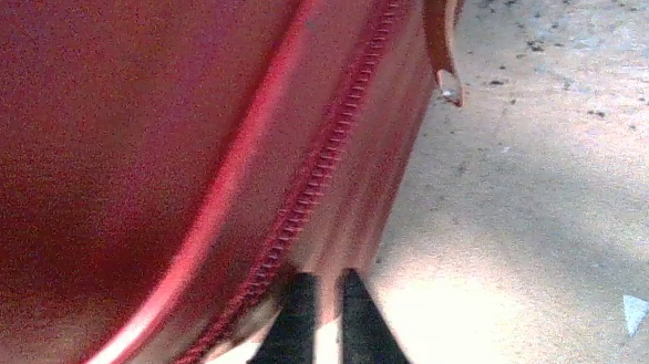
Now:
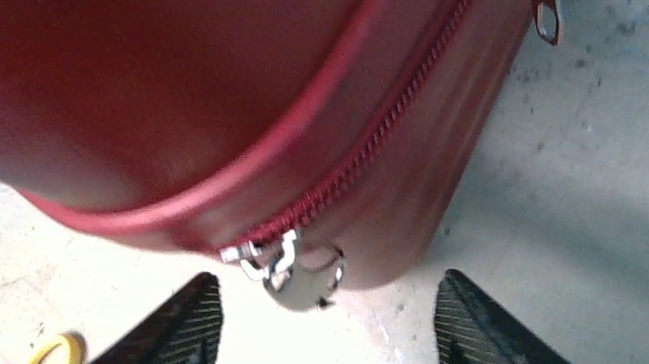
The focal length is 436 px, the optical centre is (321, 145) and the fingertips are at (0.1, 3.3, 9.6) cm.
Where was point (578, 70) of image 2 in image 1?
[494, 89]
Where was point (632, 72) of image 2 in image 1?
[542, 90]
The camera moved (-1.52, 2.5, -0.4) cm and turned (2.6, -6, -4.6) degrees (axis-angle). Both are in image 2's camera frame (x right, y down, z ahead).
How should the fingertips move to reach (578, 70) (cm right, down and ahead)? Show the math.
Match in image 1: (494, 89)
Lens distortion: small
With the camera's turn undone = (494, 89) rotated by (-2.6, 6, 4.6) degrees = (552, 123)
Parallax in y = 123 - 70 = 53 px
Pixels from centre = 123 - 145 = -22 px
Depth = (focal length × move down - pixels from centre × move ahead) / parallax = (436 × 2.5 - (-22) × (-0.4)) / 53 = (1090 - 8.8) / 53 = 1081.2 / 53 = 20.4 cm
Right of the camera ≈ 12.2 cm
Down from the camera ≈ -3.6 cm
From the fingertips = (right, down, depth) - fingertips = (12.2, -3.6, 20.4) - (0.1, 3.3, 9.6) = (12.1, -6.9, 10.8) cm
Between the fingers? no
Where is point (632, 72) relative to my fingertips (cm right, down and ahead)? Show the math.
Match in image 1: (542, 90)
Lens distortion: small
With the camera's turn undone = (542, 90) rotated by (-2.6, 6, 4.6) degrees = (605, 128)
Parallax in y = 128 - 72 = 56 px
Pixels from centre = 128 - 145 = -17 px
Depth = (focal length × move down - pixels from centre × move ahead) / parallax = (436 × 2.5 - (-17) × (-0.4)) / 56 = (1090 - 6.8) / 56 = 1083.2 / 56 = 19.3 cm
Right of the camera ≈ 14.0 cm
Down from the camera ≈ -3.3 cm
From the fingertips = (right, down, depth) - fingertips = (14.0, -3.3, 19.3) - (0.1, 3.3, 9.6) = (13.9, -6.6, 9.7) cm
Between the fingers? no
